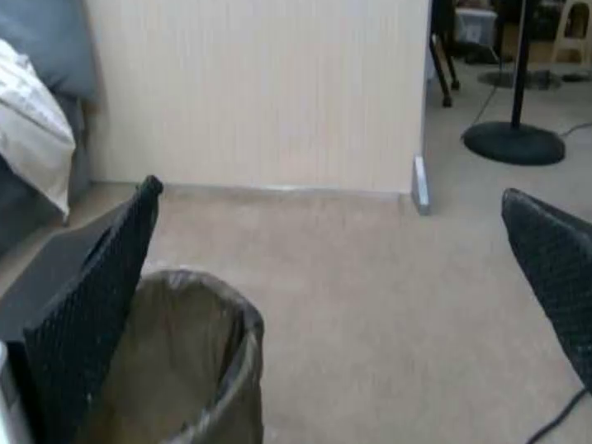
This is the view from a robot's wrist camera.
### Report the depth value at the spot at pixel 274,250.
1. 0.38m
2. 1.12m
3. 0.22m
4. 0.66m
2. 1.12m

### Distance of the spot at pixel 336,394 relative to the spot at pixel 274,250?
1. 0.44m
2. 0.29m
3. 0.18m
1. 0.44m

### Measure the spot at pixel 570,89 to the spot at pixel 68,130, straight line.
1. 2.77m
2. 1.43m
1. 2.77m

